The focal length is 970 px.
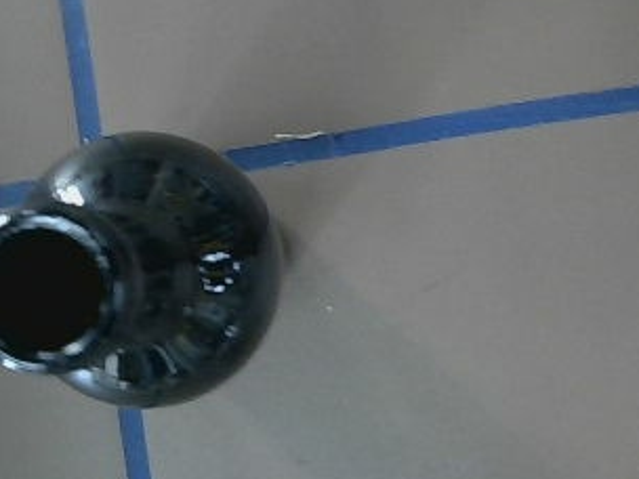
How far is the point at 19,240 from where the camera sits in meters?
0.154

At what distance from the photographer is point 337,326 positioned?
0.401m

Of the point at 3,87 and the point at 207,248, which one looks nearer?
the point at 207,248

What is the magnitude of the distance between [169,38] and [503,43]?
0.135 m

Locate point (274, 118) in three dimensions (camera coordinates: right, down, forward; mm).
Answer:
(-19, -50, 398)

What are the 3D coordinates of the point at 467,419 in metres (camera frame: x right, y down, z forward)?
(0.059, 0.073, 0.402)

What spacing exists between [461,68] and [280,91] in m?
0.073

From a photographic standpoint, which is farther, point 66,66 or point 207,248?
point 66,66

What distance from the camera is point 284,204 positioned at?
39.9 centimetres

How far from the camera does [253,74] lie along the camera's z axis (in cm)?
39.8

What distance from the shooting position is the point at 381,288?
0.401 metres

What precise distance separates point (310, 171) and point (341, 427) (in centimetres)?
10.6

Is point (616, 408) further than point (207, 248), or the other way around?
point (616, 408)

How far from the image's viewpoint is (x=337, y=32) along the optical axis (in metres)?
0.398

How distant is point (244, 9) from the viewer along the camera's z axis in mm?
397

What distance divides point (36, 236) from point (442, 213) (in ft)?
0.866

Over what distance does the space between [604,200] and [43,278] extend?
0.293 m

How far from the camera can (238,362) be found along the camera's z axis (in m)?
0.252

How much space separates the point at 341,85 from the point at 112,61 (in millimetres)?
95

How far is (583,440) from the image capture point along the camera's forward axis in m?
0.403

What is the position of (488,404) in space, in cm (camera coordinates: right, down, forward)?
(6.8, 6.7, 40.2)
